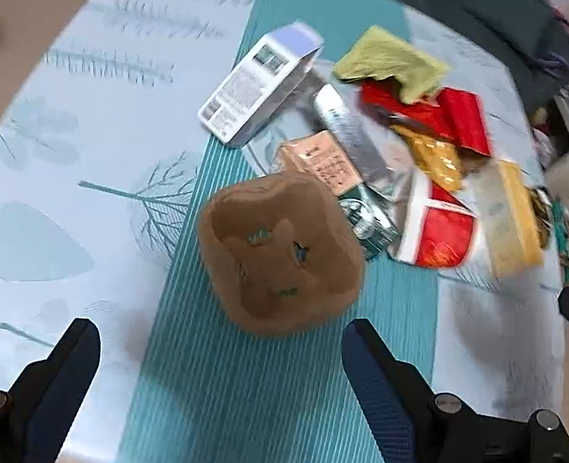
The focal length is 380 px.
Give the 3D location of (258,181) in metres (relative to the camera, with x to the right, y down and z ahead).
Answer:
(-0.017, -0.033, 0.249)

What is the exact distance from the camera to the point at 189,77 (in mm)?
322

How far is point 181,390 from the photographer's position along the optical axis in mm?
223

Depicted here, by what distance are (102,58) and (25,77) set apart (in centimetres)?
99.3

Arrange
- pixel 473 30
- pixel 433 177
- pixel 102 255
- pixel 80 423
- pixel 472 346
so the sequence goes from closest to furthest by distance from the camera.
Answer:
pixel 80 423
pixel 102 255
pixel 472 346
pixel 433 177
pixel 473 30

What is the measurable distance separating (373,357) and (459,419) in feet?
0.099

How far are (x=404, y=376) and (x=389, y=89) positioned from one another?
13.21 inches

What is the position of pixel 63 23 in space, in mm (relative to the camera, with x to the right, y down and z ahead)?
(-788, -787, 1087)

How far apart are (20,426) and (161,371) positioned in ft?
0.576

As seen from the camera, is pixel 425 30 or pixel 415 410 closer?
pixel 415 410

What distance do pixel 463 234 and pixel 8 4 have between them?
1728 mm

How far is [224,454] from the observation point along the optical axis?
0.216m

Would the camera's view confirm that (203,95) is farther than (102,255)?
Yes

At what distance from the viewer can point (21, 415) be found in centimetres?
5.9

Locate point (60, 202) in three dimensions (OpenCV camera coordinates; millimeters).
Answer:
(-159, -21, 240)

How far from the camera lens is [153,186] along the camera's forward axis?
270mm

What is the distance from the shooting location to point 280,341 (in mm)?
259

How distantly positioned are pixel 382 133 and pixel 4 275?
360 mm

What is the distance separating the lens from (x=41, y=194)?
0.237 meters

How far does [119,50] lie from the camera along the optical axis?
310 mm

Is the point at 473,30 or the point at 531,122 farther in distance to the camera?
the point at 531,122

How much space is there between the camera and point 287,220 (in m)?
0.281

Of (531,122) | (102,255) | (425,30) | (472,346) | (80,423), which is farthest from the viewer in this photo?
(531,122)
